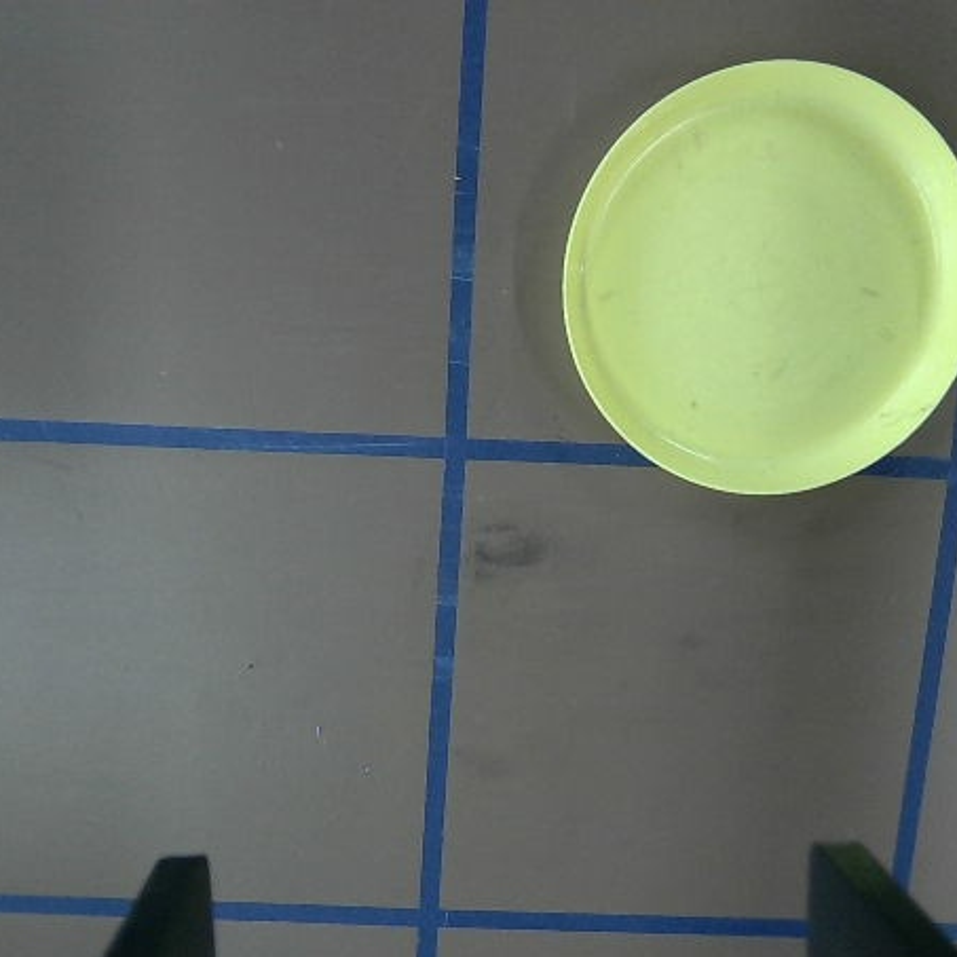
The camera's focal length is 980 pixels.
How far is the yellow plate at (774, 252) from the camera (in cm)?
42.5
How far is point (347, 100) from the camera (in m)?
0.431
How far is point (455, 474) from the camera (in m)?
0.460
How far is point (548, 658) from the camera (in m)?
0.476
